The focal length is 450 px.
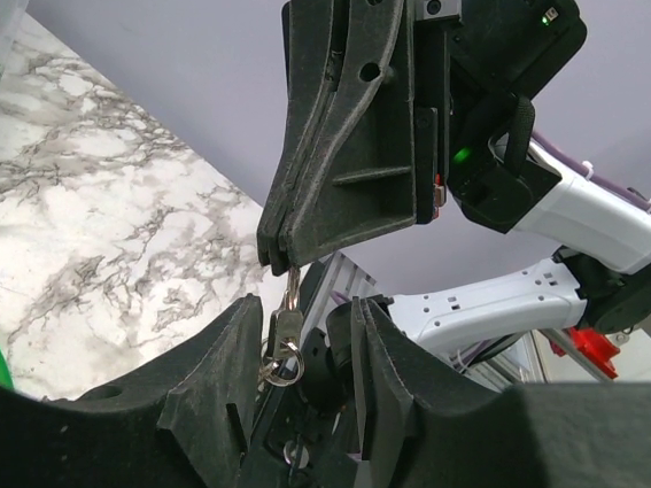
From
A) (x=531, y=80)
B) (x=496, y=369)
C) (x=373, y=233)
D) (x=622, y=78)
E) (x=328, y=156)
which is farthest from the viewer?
(x=496, y=369)

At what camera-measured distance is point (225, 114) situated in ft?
2.372

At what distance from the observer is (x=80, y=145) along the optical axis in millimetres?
572

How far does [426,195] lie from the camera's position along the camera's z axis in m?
0.197

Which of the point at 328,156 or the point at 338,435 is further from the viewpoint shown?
the point at 338,435

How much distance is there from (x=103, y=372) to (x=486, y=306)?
36.6 centimetres

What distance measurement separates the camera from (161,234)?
0.557m

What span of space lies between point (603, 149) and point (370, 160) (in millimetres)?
576

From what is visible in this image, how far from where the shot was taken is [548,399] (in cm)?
3.4

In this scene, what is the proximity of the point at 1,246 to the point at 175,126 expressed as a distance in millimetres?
392

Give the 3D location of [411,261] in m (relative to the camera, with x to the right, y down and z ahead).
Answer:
(0.148, 0.030, 0.774)

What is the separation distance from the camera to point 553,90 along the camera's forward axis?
59.8cm

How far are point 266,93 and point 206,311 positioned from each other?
359 millimetres

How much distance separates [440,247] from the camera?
75.1 cm

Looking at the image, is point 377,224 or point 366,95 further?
point 377,224

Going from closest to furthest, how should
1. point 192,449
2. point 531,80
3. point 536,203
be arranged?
1. point 192,449
2. point 531,80
3. point 536,203

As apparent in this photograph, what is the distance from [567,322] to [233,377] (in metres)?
0.448

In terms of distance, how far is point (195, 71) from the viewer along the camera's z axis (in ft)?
2.311

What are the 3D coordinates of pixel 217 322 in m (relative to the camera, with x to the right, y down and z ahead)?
(-0.029, 0.021, 0.119)

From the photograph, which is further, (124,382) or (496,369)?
(496,369)

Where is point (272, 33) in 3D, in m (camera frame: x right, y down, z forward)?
(-0.077, -0.304, 0.655)

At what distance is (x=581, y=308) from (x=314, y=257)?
39.6cm

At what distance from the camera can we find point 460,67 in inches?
9.88
